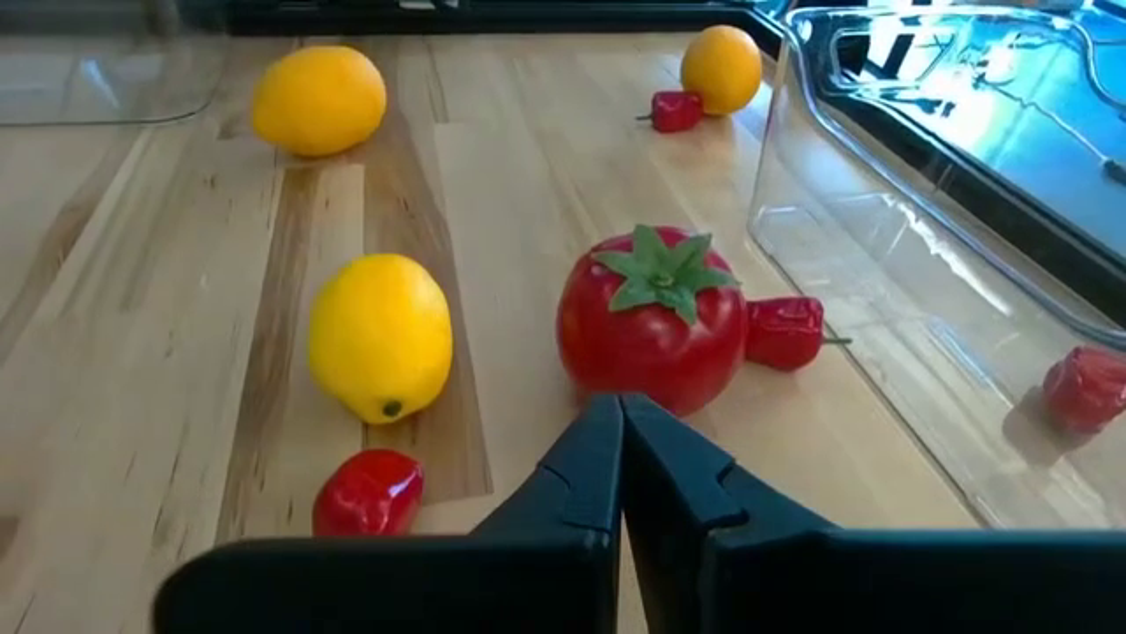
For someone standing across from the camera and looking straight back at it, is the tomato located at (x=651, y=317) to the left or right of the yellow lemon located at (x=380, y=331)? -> Left.
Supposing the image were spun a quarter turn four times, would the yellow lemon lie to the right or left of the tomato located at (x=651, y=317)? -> Left.
